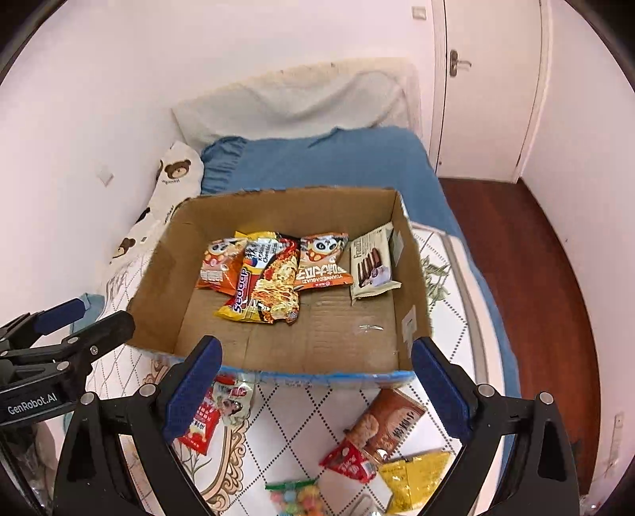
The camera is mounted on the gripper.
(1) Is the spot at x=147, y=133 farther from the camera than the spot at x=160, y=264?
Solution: yes
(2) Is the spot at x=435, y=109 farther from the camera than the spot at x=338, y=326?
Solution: yes
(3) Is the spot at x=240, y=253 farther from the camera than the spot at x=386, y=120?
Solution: no
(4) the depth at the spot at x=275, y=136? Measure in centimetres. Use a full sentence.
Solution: The distance between the lens and the spot at x=275, y=136 is 132.9 cm.
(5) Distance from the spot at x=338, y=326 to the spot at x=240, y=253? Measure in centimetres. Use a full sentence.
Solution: Taking depth into account, the spot at x=240, y=253 and the spot at x=338, y=326 are 17.7 cm apart.
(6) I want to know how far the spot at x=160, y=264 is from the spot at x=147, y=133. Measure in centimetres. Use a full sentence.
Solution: The straight-line distance between the spot at x=160, y=264 and the spot at x=147, y=133 is 132.2 cm.
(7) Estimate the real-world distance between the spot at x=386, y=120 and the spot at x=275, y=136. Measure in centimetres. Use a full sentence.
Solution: The estimated distance from the spot at x=275, y=136 to the spot at x=386, y=120 is 67.1 cm.
